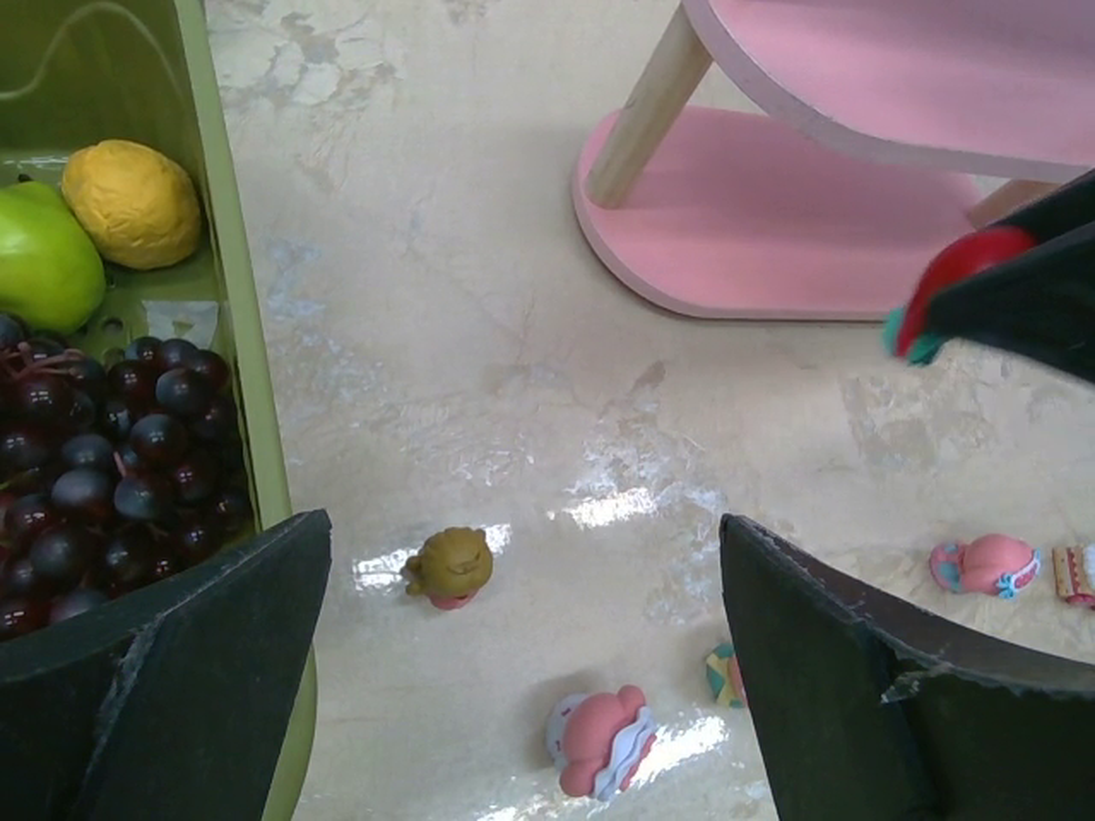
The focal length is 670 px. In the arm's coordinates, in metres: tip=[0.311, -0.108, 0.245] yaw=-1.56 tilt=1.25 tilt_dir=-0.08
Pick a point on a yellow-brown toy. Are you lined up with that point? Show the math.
Yellow-brown toy: at (450, 568)
Spot straight below the gripper: (418, 622)
Gap right in the image: about 0.009 m
Gap up in the image: about 0.020 m
Image right, in the arm's axes = (cos(yaw), sin(yaw)) = (cos(-1.56), sin(-1.56)) = (0.011, -1.000)
Image up, in the arm's axes = (-sin(yaw), cos(yaw)) = (1.000, 0.011)
Move = gap right * image right + gap up * image up = 0.009 * (0.011, -1.000) + 0.020 * (1.000, 0.011) = (0.020, -0.009) m
Goal = tip + move = (0.311, -0.108) + (0.020, -0.009) = (0.331, -0.117) m
Distance to move = sqrt(0.020^2 + (-0.009)^2) = 0.022 m
Lined up (within 0.02 m)? 0.022 >= 0.02, so no
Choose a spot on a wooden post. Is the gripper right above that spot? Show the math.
Wooden post: at (678, 64)
Spot straight below the gripper: (418, 622)
Gap right in the image: about 0.099 m
Gap up in the image: about 0.270 m
Image right, in the arm's axes = (cos(yaw), sin(yaw)) = (cos(-1.56), sin(-1.56)) = (0.011, -1.000)
Image up, in the arm's axes = (-sin(yaw), cos(yaw)) = (1.000, 0.011)
Move = gap right * image right + gap up * image up = 0.099 * (0.011, -1.000) + 0.270 * (1.000, 0.011) = (0.271, -0.096) m
Goal = tip + move = (0.311, -0.108) + (0.271, -0.096) = (0.582, -0.204) m
Distance to move = sqrt(0.271^2 + (-0.096)^2) = 0.288 m
Lined up (within 0.02 m)? 0.288 >= 0.02, so no
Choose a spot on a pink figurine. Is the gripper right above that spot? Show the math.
Pink figurine: at (994, 565)
Spot straight below the gripper: (418, 622)
Gap right in the image: about 0.358 m
Gap up in the image: about 0.038 m
Image right, in the arm's axes = (cos(yaw), sin(yaw)) = (cos(-1.56), sin(-1.56)) = (0.011, -1.000)
Image up, in the arm's axes = (-sin(yaw), cos(yaw)) = (1.000, 0.011)
Move = gap right * image right + gap up * image up = 0.358 * (0.011, -1.000) + 0.038 * (1.000, 0.011) = (0.042, -0.358) m
Goal = tip + move = (0.311, -0.108) + (0.042, -0.358) = (0.353, -0.466) m
Distance to move = sqrt(0.042^2 + (-0.358)^2) = 0.360 m
Lined up (within 0.02 m)? 0.360 >= 0.02, so no
